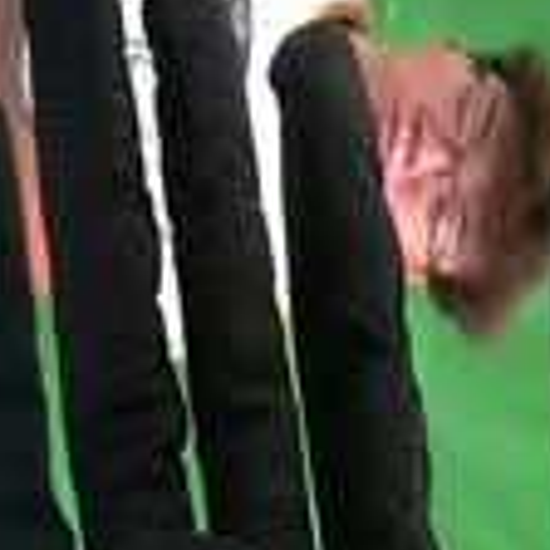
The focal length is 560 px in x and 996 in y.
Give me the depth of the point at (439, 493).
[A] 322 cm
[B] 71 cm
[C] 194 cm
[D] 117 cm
[D]
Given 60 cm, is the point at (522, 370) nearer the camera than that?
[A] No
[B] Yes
[A]
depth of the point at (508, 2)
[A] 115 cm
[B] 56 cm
[A]
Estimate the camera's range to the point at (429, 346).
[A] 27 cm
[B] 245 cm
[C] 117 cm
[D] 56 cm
[C]
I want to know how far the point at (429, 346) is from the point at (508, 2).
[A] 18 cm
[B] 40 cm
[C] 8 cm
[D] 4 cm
[B]
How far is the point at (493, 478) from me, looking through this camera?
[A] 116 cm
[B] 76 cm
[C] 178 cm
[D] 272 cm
[A]
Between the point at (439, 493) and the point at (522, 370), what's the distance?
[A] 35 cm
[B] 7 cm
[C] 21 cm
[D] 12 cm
[C]
